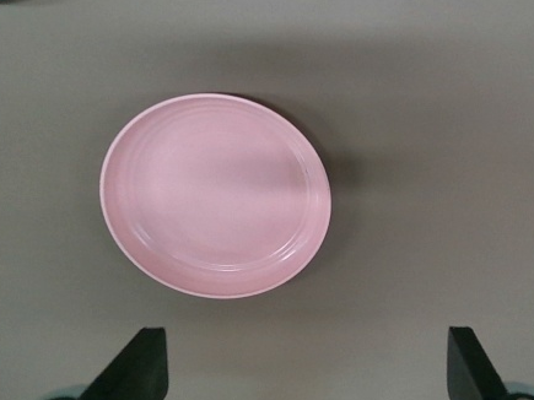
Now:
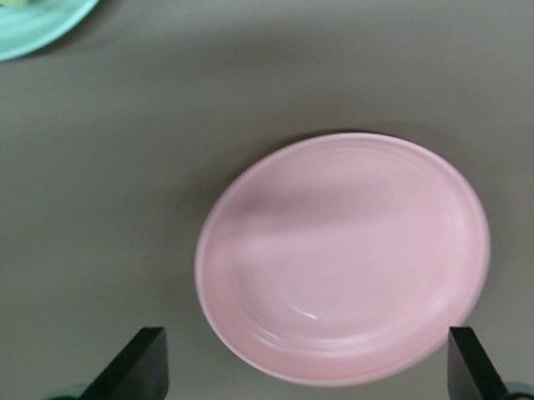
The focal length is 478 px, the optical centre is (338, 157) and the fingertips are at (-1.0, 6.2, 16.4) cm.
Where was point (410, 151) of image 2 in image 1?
[276, 121]
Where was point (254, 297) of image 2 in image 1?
[148, 221]
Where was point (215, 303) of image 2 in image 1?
[113, 218]
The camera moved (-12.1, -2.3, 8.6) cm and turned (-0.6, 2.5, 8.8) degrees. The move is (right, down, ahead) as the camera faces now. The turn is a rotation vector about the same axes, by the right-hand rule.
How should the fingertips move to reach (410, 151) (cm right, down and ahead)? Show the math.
Match in image 1: (276, 121)
Lens distortion: small
Corrected for the turn = (276, 121) rotated by (0.6, -2.5, -8.8) degrees = (249, 127)
Disparity in x = 249 - 410 = -161 px
Pixels from centre = 249 - 338 = -89 px
Depth = (focal length × move right - pixels from centre × move ahead) / disparity = (478 × (-12.1) - (-89) × 8.6) / (-161) = (-5783.8 - (-765.4)) / (-161) = -5018.4 / (-161) = 31.2 cm
Right of the camera = (x - centre x) × depth / focal length = (410 - 338) × 31.2 / 478 = 4.7 cm
Down from the camera = (y - centre y) × depth / focal length = (151 - 157) × 31.2 / 478 = -0.4 cm
Offset = (right, down, depth) - fingertips = (4.7, -0.4, 31.2) - (-1.0, 6.2, 16.4) = (5.7, -6.6, 14.8) cm
Is that point where the fingertips would close? no
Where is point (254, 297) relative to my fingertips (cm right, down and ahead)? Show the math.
Match in image 1: (148, 221)
Lens distortion: small
Corrected for the turn = (148, 221) rotated by (0.6, -2.5, -8.8) degrees = (136, 247)
Disparity in x = 136 - 254 = -118 px
Pixels from centre = 136 - 338 = -202 px
Depth = (focal length × move right - pixels from centre × move ahead) / disparity = (478 × (-12.1) - (-202) × 8.6) / (-118) = (-5783.8 - (-1737.2)) / (-118) = -4046.6 / (-118) = 34.3 cm
Right of the camera = (x - centre x) × depth / focal length = (254 - 338) × 34.3 / 478 = -6.0 cm
Down from the camera = (y - centre y) × depth / focal length = (297 - 157) × 34.3 / 478 = 10.0 cm
Offset = (right, down, depth) - fingertips = (-6.0, 10.0, 34.3) - (-1.0, 6.2, 16.4) = (-5.0, 3.8, 17.9) cm
Is that point where the fingertips would close? no
